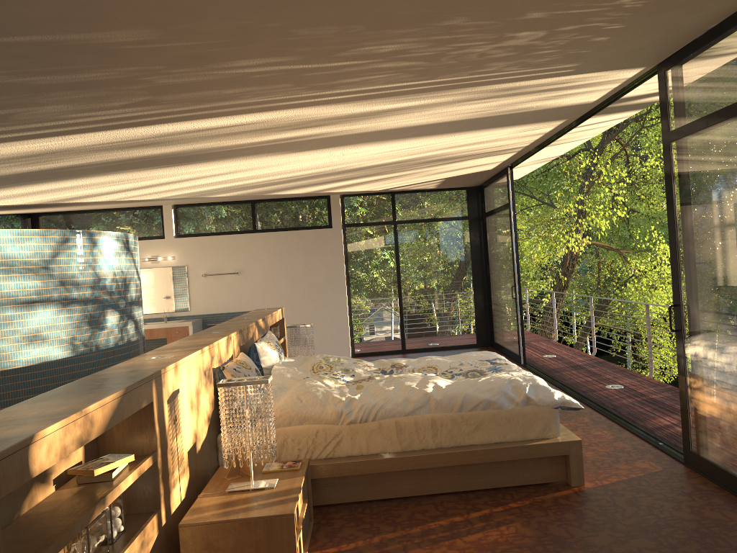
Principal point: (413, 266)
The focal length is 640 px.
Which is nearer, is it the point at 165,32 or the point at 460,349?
the point at 165,32

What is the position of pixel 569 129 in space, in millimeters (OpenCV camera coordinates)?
(1436, -1254, 5825)

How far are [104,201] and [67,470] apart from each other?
8.62 ft

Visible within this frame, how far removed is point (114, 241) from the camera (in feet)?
14.7

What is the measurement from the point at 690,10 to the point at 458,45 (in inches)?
44.8

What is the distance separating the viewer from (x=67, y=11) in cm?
162

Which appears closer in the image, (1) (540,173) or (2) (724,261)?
(2) (724,261)

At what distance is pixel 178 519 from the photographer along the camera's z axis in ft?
9.41

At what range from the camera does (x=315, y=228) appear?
31.5 ft

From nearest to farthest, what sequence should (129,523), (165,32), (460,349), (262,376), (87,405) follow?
(165,32) < (87,405) < (129,523) < (262,376) < (460,349)

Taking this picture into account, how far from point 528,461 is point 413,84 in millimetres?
2250

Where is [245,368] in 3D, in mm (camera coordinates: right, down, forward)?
(-1029, 623, 3913)

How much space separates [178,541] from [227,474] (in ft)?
1.37

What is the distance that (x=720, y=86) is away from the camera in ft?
10.8

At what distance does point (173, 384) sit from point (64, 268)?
1.66 metres

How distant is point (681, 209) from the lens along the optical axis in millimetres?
3777

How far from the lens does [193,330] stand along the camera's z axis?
8.91 metres

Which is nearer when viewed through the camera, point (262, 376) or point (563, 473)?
point (262, 376)

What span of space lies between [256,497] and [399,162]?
3338 mm

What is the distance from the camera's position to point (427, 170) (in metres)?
6.53

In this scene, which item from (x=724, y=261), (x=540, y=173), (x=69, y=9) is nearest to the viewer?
(x=69, y=9)

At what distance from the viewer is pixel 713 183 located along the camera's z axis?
342 cm

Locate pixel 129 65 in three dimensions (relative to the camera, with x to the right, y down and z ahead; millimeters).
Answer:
(-920, -654, 2069)
